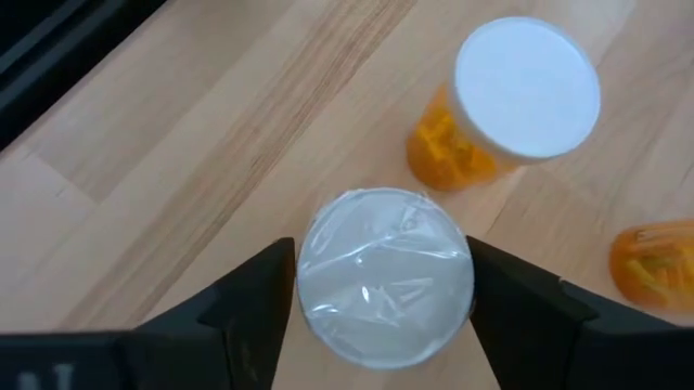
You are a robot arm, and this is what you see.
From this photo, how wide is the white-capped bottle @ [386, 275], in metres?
Maybe 0.046 metres.
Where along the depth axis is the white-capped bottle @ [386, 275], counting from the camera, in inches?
The white-capped bottle @ [386, 275] sits about 3.6 inches away.
